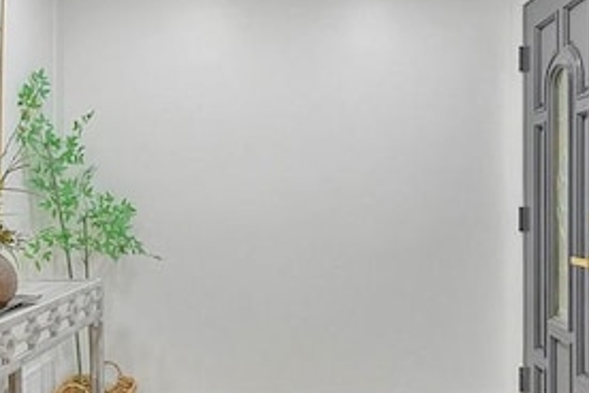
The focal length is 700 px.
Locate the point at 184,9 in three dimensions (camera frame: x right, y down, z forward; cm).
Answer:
(-56, -95, 353)

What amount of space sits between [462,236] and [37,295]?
6.87 ft

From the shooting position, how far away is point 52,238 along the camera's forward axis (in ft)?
9.68

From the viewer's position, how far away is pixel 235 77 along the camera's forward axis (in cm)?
354

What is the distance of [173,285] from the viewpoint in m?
3.52

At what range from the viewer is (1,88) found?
267cm

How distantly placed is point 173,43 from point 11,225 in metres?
1.22

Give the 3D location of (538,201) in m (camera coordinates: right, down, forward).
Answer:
(1.12, 0.02, 3.21)

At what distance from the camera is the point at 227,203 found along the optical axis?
11.6 feet

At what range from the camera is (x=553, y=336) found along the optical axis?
3.02 meters

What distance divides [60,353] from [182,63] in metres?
1.56

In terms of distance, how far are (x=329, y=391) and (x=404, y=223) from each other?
0.94m

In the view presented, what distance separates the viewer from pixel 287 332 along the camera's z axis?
353 centimetres

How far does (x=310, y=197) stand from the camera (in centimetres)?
353

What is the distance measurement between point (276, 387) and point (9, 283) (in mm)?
1821

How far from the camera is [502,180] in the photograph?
3539mm

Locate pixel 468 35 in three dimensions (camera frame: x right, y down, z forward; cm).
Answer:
(88, -82, 354)

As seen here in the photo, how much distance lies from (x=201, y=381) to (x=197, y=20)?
183cm
